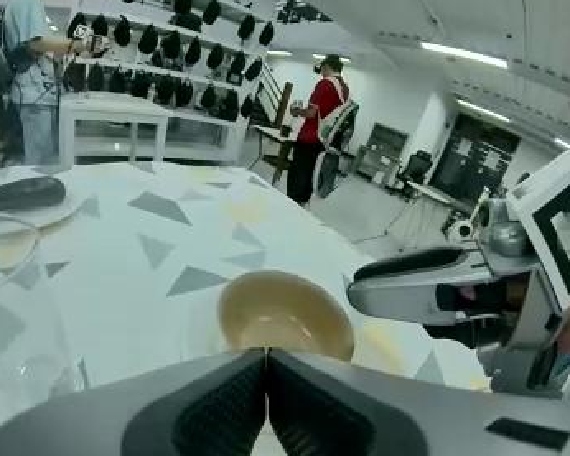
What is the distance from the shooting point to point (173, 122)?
274.7 centimetres

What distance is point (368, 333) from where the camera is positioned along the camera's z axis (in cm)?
28.3

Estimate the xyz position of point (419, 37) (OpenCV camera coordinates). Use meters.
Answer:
(2.152, -2.962, 3.112)

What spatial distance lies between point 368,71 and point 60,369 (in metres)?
5.85

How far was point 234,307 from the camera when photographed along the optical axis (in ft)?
0.70

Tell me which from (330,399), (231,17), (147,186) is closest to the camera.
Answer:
(330,399)

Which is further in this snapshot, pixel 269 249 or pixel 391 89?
pixel 391 89

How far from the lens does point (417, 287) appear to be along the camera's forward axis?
5.75 inches

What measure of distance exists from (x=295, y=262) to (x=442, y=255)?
0.21 metres

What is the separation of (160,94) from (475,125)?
19.238 feet

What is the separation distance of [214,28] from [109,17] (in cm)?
105.5

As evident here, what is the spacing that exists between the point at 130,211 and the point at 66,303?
7.59 inches

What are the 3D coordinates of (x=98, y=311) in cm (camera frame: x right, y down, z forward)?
(-17.0, 7.8, 18.7)

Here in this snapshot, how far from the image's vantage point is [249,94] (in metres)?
2.60

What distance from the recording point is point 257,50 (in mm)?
2350

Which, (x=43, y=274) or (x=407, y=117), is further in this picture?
(x=407, y=117)

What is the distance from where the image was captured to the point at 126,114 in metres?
1.05

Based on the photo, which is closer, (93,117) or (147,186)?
(147,186)

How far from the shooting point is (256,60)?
238.7 centimetres

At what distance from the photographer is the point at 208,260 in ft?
1.01

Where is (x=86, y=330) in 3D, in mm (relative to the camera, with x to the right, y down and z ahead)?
(-169, 89, 168)

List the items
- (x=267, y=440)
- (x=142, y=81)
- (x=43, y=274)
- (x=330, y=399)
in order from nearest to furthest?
(x=330, y=399), (x=267, y=440), (x=43, y=274), (x=142, y=81)

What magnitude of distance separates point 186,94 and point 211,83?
0.29m
